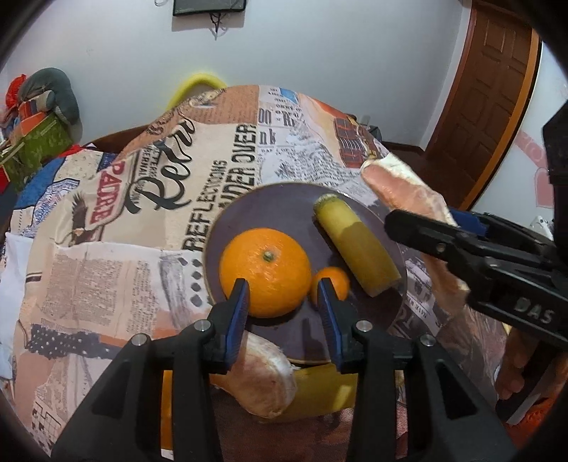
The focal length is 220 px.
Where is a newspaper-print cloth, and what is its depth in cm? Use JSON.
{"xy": [223, 143], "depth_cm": 37.8}
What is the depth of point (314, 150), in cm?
36.9
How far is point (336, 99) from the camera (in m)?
1.372
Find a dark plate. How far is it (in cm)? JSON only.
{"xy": [283, 207], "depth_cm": 23.6}
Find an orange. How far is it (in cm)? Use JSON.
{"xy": [267, 257], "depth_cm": 13.9}
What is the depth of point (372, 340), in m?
0.069
